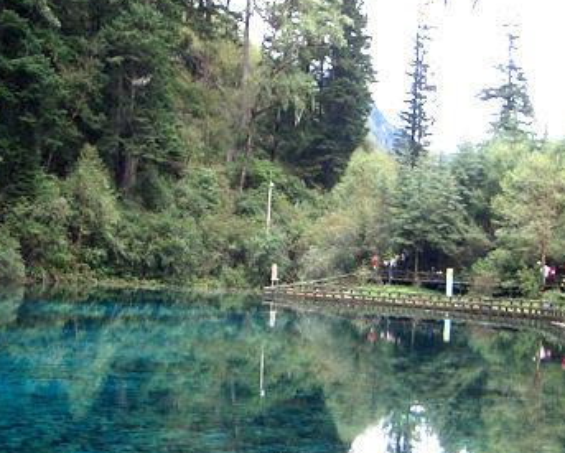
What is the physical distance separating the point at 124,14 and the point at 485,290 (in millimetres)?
25341

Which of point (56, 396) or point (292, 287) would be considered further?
point (292, 287)

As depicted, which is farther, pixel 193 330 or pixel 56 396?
pixel 193 330

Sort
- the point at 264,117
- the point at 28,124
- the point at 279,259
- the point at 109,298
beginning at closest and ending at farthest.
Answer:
the point at 109,298 → the point at 28,124 → the point at 279,259 → the point at 264,117

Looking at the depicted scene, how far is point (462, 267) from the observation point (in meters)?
60.5

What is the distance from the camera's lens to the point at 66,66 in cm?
5607

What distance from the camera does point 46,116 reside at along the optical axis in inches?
2071

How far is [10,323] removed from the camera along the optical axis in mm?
29071

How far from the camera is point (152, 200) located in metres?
63.4

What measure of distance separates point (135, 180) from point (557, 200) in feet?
84.3

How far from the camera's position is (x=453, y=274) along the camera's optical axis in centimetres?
5904

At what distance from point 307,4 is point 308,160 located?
42.1 ft

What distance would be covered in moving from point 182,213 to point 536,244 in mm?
22755

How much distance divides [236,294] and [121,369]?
40.0m

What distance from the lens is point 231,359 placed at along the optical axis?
80.2 feet

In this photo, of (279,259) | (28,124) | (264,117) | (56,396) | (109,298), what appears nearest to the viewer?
(56,396)

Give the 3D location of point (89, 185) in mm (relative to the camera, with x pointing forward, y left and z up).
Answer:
(55098, 10557, 2250)

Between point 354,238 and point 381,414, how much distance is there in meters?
46.1

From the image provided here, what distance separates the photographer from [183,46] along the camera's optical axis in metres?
71.5

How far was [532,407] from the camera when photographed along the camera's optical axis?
20.0 metres

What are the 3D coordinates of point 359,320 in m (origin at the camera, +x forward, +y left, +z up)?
(44.95, -3.45, -4.20)

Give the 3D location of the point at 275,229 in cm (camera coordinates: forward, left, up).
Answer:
(6729, 45, -24)

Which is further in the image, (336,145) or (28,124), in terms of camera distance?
(336,145)
